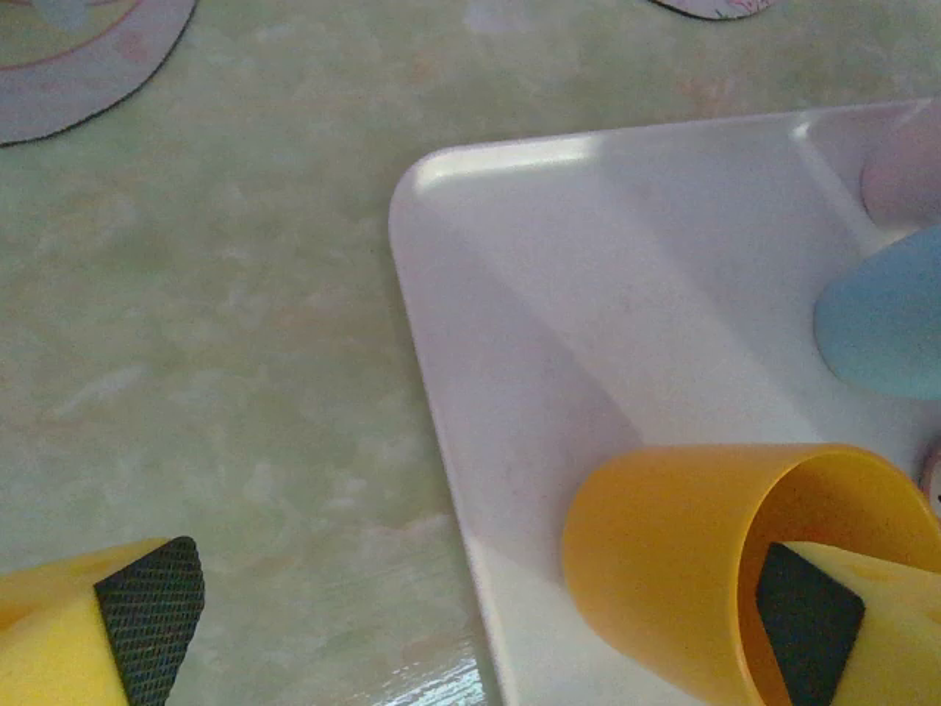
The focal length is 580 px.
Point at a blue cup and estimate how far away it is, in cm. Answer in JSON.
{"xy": [877, 316], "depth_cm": 24.8}
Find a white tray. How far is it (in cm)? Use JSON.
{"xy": [612, 287], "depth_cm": 25.5}
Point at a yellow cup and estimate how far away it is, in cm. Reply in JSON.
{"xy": [671, 528], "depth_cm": 16.7}
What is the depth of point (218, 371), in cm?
20.6
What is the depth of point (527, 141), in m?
0.243
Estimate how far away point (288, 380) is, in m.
0.212
